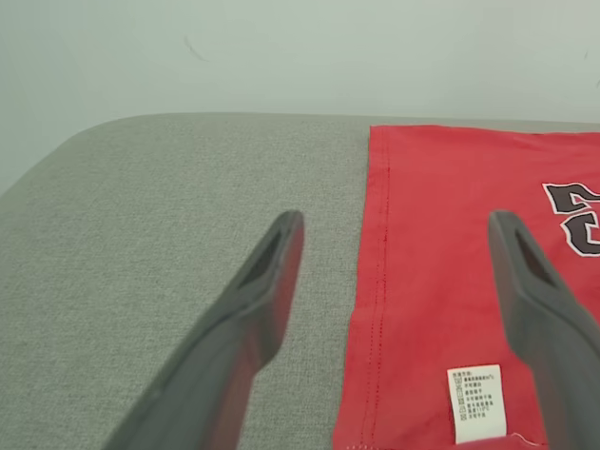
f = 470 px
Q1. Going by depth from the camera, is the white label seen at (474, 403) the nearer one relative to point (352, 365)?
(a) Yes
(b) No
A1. a

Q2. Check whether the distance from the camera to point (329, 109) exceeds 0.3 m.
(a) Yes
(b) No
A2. a

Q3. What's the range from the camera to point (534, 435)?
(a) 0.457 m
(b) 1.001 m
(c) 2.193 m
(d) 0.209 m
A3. d

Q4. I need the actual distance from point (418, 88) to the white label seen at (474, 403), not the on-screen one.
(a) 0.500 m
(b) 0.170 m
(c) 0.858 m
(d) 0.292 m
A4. a

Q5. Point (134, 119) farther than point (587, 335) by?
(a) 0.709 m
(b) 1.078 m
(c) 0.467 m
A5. c

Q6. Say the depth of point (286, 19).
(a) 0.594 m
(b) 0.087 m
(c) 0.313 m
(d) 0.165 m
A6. a

